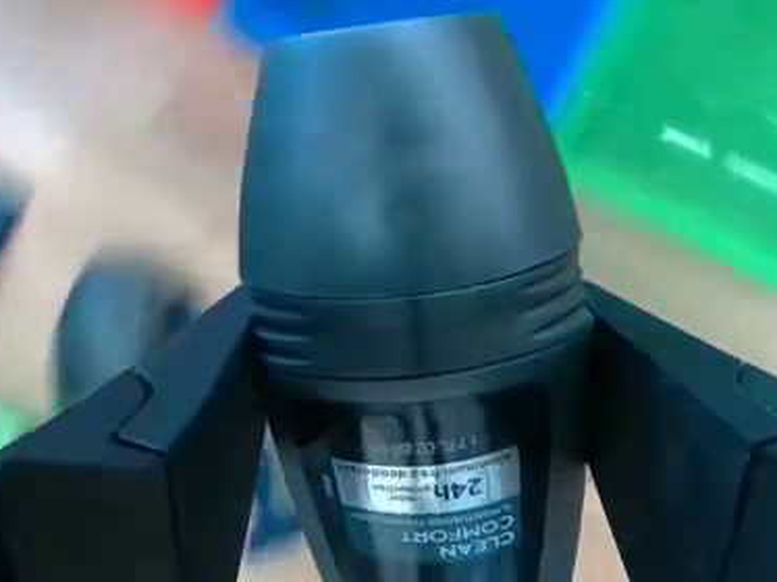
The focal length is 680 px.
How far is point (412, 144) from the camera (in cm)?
8.1
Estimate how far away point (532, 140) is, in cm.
8.7
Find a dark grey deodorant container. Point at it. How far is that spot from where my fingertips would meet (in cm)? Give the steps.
Where the fingertips would meet: at (432, 323), depth ≈ 10.9 cm
Dark grey deodorant container: at (410, 283), depth ≈ 7.9 cm
Forward = object depth − fingertip depth = 7.9 − 10.9 = -3.0 cm
Right of the fingertips ≈ -0.6 cm
Down from the fingertips ≈ -1.0 cm
Distance = √(forward² + right² + down²) = √((-3.0)² + (-0.6)² + (-1.0)²) = 3.2 cm
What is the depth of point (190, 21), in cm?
29.5
